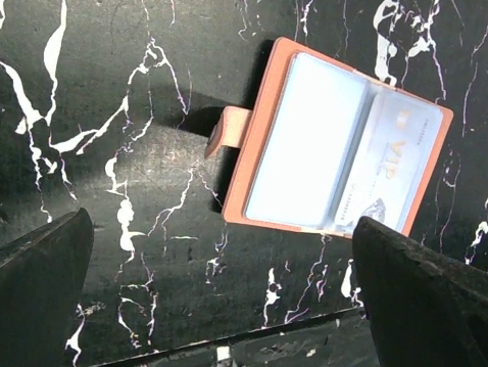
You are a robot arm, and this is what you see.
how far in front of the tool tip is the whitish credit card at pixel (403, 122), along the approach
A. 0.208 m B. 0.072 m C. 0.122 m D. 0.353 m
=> C.
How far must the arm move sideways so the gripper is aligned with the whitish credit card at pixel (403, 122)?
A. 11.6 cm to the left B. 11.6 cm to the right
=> B.
